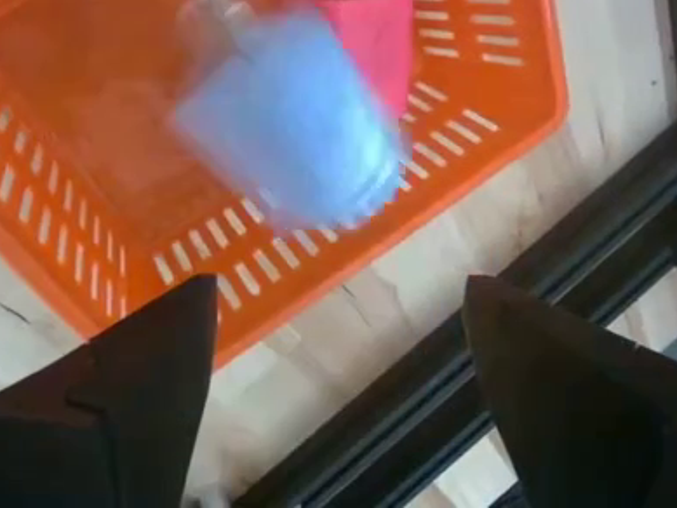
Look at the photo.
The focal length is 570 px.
(1) Should the gripper move down or up in the image if it needs to back off from the blurred pale blue-grey block located at [288, 117]?
Solution: Down.
(2) Seen in this image, does the gripper lie right or left of the pink-red block located at [383, 30]?
Solution: Left.
(3) Down or up in the picture: which way must the pink-red block located at [383, 30] go to end up at the blurred pale blue-grey block located at [288, 117]?
Solution: Down.
(4) In the image, should the blurred pale blue-grey block located at [288, 117] move up or down to reach the orange basket located at [166, 258]?
Solution: Down.
(5) Which way do you shift the gripper sideways to widen the gap between it and the orange basket located at [166, 258]?
Solution: Right.
